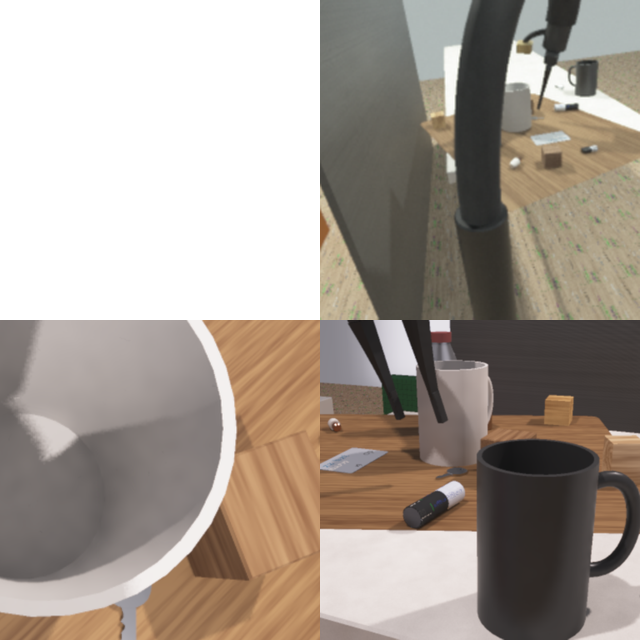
Compute the depth of the block near <270, 513> in camera coordinates. (Unit: inches) Answer: 6.9 in
Depth reading at the mug near <35, 427>? (Unit: inches) Answer: 7.5 in
Less than 3.9 in from the camera: is that where pixel <135, 512> is? Write 1 for yes and 0 for no. Answer: 0
Along the viewing direction, how far away is pixel <298, 441>? (Unit: inches) Answer: 7.3 in
How far back from the lens is pixel <216, 631>? (Unit: inches) Answer: 8.2 in
Where along the depth axis is pixel <91, 424>, counting from the camera? (Unit: inches) Answer: 7.0 in
pixel <78, 359> vs pixel <266, 552>, which is further away Answer: pixel <266, 552>
